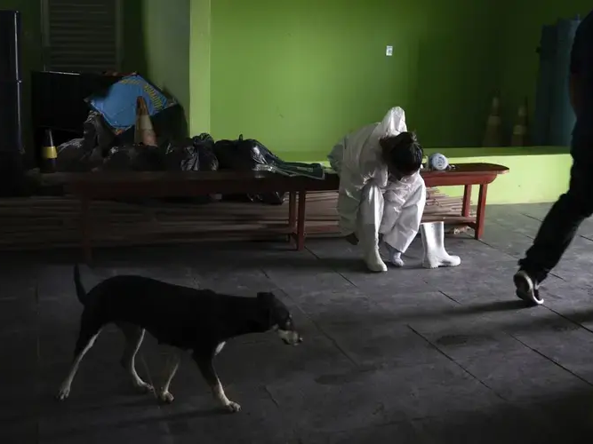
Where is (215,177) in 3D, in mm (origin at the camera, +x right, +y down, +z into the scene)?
(-569, -316, 5303)

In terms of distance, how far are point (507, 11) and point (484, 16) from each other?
0.28 meters

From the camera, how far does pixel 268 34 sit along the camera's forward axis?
27.5 ft

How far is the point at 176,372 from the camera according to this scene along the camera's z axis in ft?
11.7

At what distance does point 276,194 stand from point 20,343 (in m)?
2.65

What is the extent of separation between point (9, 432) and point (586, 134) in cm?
316

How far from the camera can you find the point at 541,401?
11.2 ft

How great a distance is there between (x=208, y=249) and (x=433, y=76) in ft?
15.0

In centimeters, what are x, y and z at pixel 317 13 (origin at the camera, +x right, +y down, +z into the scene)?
(24, -234, 846)

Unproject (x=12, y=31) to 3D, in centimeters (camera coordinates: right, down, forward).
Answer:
(-210, -141, 555)

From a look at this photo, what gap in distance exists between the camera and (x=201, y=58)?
6.43m

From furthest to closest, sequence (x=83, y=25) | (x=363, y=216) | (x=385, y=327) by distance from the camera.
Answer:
1. (x=83, y=25)
2. (x=363, y=216)
3. (x=385, y=327)

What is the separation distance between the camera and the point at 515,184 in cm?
745

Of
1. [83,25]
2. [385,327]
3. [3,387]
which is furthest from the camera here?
[83,25]

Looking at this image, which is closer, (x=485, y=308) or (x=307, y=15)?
(x=485, y=308)

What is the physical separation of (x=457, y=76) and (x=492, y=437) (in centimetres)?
669

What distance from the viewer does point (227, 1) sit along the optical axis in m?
8.18

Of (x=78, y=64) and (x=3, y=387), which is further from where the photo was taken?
(x=78, y=64)

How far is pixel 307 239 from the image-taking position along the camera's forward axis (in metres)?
5.98

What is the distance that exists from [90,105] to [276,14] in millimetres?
2541

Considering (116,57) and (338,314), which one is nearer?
(338,314)

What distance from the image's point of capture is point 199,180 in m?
5.23

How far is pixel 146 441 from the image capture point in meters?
2.97
